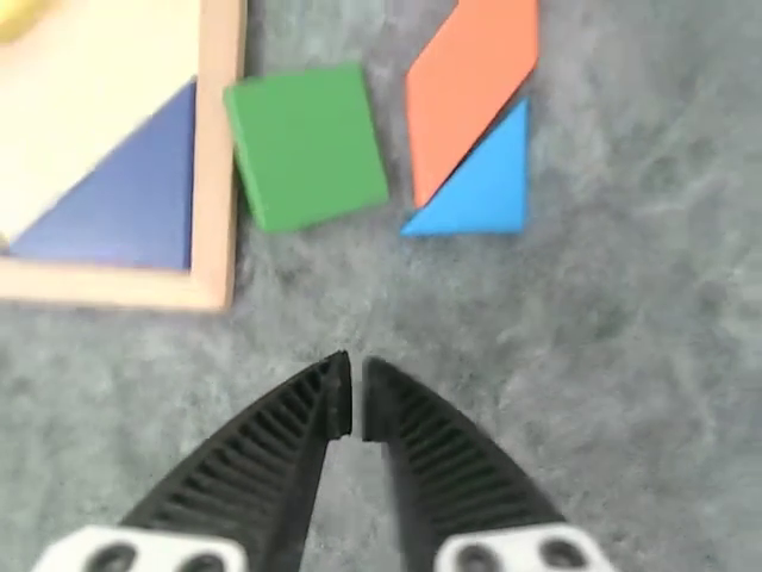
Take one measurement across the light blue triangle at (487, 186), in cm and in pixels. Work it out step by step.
Actual size ~ 2.4 cm
Edge pixels: (461, 163), (525, 221)
Apparent size = sqrt((525 - 461)**2 + (221 - 163)**2) = 86 px
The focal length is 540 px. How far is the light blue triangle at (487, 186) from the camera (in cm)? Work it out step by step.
Depth = focal length * actual size / apparent size = 540 * 2.4 / 86 = 15.1 cm
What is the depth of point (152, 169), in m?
0.138
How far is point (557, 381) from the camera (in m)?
0.166
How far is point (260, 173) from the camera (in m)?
0.133
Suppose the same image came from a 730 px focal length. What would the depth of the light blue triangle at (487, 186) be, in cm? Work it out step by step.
Depth = focal length * actual size / apparent size = 730 * 2.4 / 86 = 20.4 cm
